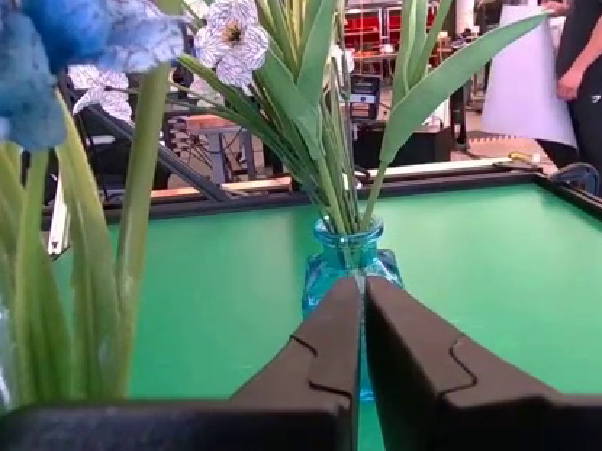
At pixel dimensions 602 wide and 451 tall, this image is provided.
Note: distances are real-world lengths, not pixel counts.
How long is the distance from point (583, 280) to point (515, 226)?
0.149 meters

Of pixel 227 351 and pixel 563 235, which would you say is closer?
pixel 227 351

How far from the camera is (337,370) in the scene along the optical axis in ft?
0.210

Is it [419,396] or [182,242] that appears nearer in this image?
[419,396]

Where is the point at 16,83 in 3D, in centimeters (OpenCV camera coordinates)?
(-4.4, -2.2, 7.3)

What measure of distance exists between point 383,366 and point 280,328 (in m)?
0.344

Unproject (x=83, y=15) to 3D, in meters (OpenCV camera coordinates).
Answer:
(-0.036, -0.035, 0.077)

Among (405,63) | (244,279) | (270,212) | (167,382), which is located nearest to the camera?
(405,63)

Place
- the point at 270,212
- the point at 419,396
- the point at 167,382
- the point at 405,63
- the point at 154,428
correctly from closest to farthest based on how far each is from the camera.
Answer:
1. the point at 154,428
2. the point at 419,396
3. the point at 405,63
4. the point at 167,382
5. the point at 270,212

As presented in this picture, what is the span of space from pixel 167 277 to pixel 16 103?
0.495 metres

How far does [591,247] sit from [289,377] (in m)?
0.569

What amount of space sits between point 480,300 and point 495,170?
0.458m

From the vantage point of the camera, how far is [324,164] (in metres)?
0.269

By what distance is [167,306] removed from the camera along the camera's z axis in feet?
1.572

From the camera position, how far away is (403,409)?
2.84 inches

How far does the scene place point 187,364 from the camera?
38.3 centimetres

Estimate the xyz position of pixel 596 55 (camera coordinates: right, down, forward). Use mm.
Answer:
(1054, -604, 1641)

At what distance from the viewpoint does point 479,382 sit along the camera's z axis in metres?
0.061

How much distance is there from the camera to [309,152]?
26.6 cm

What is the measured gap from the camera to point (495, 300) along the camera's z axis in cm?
43.7

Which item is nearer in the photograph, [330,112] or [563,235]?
[330,112]

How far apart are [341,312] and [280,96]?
7.19 inches

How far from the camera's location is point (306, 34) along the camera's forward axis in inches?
9.27
